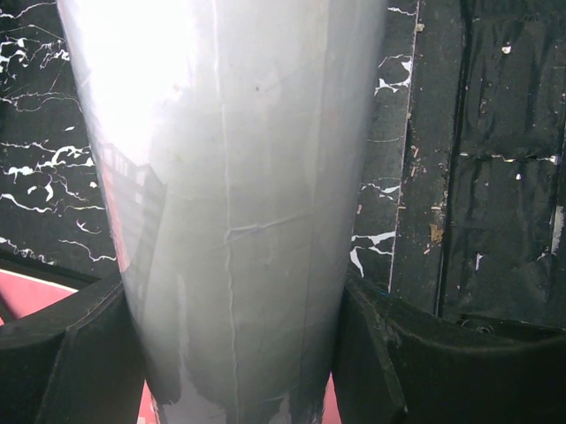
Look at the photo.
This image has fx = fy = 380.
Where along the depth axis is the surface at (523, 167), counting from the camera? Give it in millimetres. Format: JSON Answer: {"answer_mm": 279}
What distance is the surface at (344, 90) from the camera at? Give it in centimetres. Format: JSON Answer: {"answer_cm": 6.7}
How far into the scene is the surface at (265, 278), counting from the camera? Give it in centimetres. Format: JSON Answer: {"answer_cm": 7.6}
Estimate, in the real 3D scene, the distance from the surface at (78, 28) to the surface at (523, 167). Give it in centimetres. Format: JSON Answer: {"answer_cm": 29.6}
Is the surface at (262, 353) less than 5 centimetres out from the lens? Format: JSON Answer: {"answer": false}
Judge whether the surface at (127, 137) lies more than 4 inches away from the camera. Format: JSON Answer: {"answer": false}
